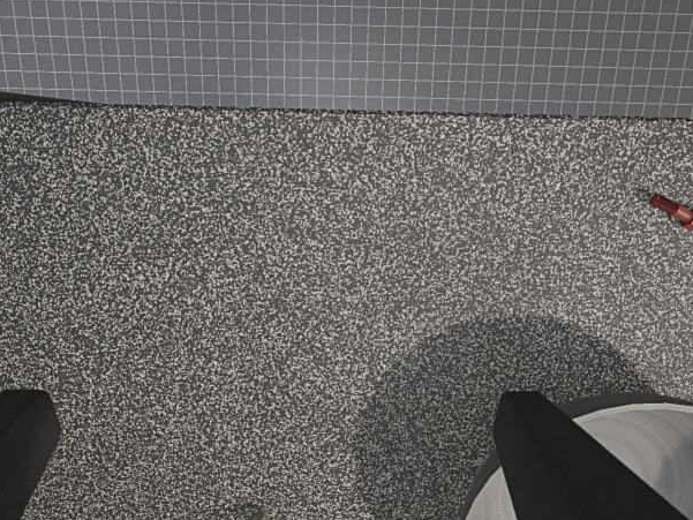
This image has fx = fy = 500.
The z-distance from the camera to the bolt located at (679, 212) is 24.4 cm.
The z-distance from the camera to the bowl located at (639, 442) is 27.8 cm.
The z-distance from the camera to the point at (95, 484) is 29.6 cm.
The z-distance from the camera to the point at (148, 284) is 26.5 cm.
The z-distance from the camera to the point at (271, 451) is 28.9 cm.
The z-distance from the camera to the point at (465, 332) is 26.9 cm.
